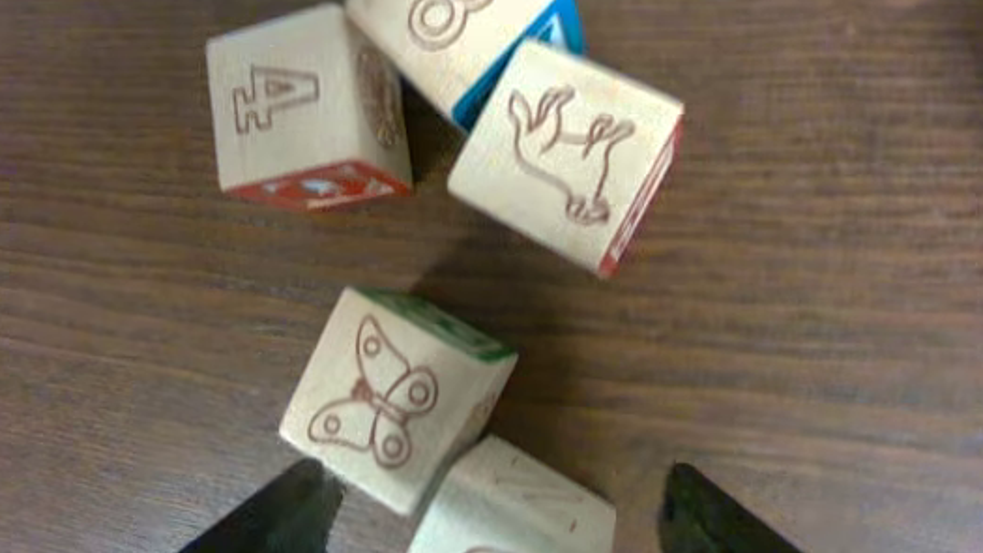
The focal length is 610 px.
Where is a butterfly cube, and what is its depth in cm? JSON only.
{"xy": [396, 394], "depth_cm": 10.7}
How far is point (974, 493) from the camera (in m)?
0.11
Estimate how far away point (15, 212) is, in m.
0.17
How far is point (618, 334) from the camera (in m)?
0.13
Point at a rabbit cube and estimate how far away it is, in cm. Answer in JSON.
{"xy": [566, 149], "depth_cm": 10.2}
